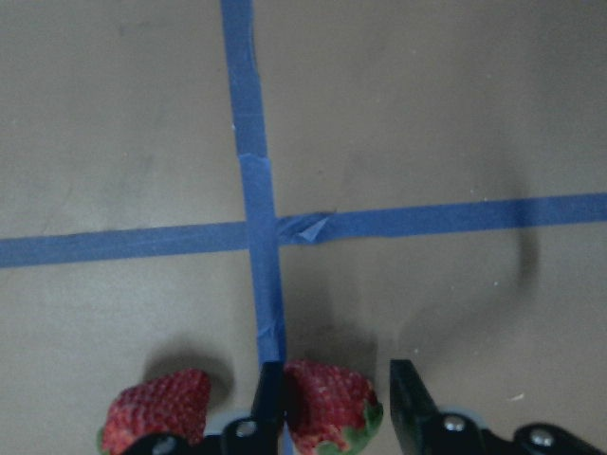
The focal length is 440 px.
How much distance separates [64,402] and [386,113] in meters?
0.155

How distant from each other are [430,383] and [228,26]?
142 millimetres

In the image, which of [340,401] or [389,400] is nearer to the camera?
[340,401]

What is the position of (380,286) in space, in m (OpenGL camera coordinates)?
(0.027, -0.020, -0.154)

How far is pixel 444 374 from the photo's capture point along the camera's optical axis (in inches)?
6.33

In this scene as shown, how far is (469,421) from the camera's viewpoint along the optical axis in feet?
0.369

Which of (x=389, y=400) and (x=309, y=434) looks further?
(x=389, y=400)

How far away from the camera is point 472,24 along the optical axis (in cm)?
13.9

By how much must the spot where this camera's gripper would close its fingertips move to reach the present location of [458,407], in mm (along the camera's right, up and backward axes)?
(45, -8, -3)

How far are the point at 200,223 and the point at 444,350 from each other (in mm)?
98

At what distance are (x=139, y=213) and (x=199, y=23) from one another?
0.065m

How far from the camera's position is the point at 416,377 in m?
0.141

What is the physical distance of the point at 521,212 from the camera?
0.150 m

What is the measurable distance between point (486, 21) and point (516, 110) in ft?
0.098

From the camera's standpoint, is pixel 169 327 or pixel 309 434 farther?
pixel 169 327

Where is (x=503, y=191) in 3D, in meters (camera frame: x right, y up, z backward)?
(0.067, 0.013, -0.149)

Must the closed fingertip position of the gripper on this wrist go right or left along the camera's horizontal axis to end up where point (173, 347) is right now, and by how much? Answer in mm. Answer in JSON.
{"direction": "left", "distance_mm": 60}

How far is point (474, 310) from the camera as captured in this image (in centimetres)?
15.6

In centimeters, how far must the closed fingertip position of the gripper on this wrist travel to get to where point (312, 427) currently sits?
2.8

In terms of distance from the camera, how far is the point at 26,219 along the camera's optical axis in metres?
0.149

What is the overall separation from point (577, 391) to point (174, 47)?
187 millimetres

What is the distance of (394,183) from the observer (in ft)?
0.485

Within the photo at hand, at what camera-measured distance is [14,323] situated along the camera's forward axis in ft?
0.511

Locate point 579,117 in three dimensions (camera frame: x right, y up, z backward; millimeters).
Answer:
(90, 37, -144)
